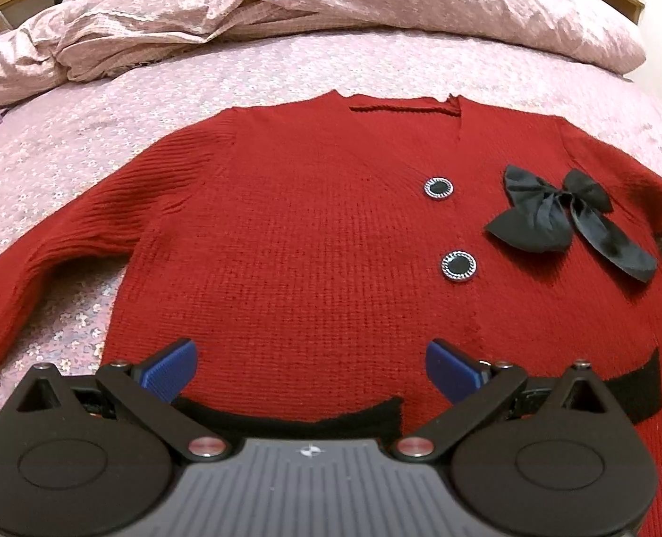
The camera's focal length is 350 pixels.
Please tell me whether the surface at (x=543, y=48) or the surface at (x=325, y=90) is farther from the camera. the surface at (x=543, y=48)
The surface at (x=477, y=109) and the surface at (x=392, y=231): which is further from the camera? the surface at (x=477, y=109)
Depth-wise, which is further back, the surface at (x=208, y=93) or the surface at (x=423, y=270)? the surface at (x=208, y=93)
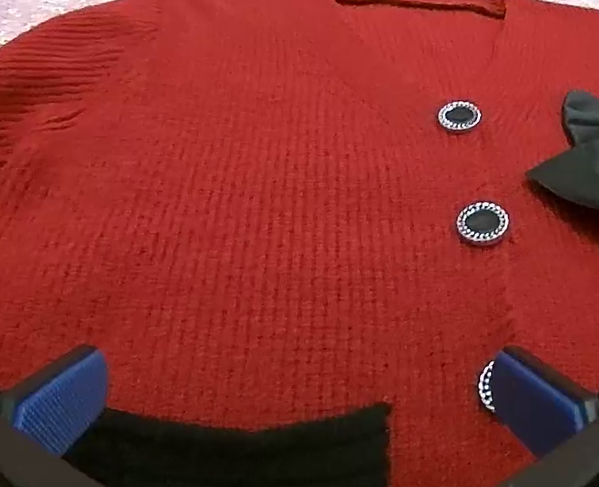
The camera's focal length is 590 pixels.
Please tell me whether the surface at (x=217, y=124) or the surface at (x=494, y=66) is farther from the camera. the surface at (x=494, y=66)
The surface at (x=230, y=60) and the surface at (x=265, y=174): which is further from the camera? the surface at (x=230, y=60)
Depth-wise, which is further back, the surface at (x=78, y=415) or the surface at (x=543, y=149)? the surface at (x=543, y=149)
